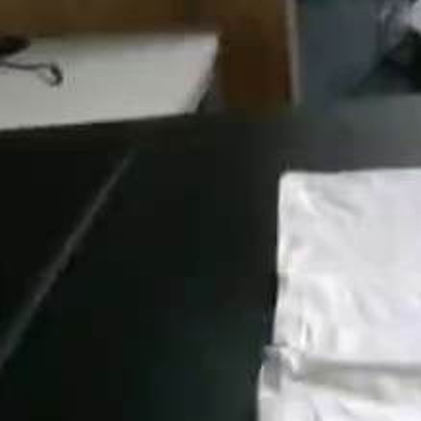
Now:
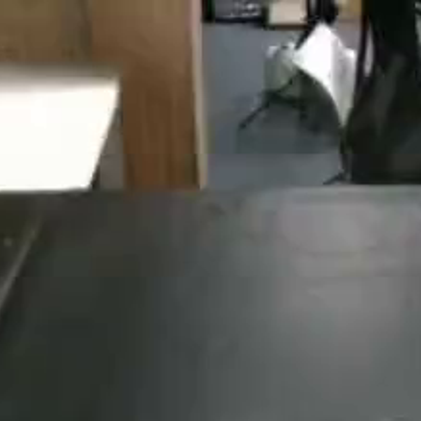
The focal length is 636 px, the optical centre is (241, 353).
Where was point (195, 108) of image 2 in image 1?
[290, 52]
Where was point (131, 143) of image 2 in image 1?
[234, 95]
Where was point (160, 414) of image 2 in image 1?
[230, 257]
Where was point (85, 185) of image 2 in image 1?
[183, 112]
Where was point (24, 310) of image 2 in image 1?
[126, 196]
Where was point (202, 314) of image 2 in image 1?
[274, 192]
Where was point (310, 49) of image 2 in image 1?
out of view
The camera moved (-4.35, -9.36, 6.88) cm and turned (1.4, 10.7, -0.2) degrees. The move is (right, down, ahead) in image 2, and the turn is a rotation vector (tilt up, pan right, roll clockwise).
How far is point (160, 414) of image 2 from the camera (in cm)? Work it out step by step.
Match in image 1: (230, 257)
Lens distortion: small
Corrected for the turn = (230, 257) rotated by (-1.4, -10.7, 0.2) degrees = (110, 271)
Shift in y = 271 - 414 = -143 px
Pixels from centre = 271 - 353 = -82 px
Depth = (focal length · move down - pixels from centre · move ahead) / shift = (636 · (-9.36) - (-82) · 6.88) / (-143) = (-5952.96 - (-564.16)) / (-143) = -5388.8 / (-143) = 37.7 cm
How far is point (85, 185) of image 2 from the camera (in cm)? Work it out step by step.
Match in image 1: (183, 112)
Lens distortion: small
Corrected for the turn = (183, 112) rotated by (-1.4, -10.7, 0.2) degrees = (62, 121)
Shift in y = 121 - 185 = -64 px
Pixels from centre = 121 - 353 = -232 px
Depth = (focal length · move down - pixels from centre · move ahead) / shift = (636 · (-9.36) - (-232) · 6.88) / (-64) = (-5952.96 - (-1596.16)) / (-64) = -4356.8 / (-64) = 68.1 cm
